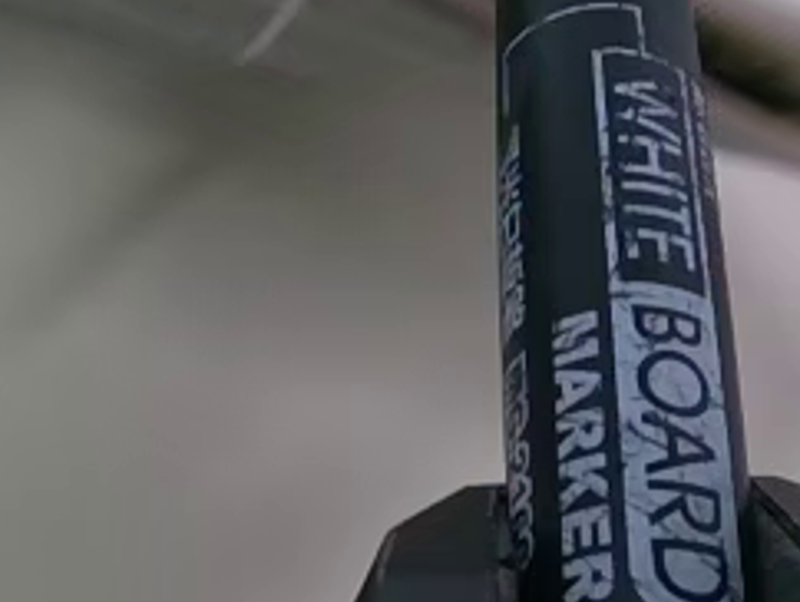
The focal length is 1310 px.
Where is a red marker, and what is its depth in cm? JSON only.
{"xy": [609, 309], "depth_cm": 9.5}
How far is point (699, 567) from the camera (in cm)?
8.3
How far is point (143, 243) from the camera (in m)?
0.206
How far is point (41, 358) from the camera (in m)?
0.187
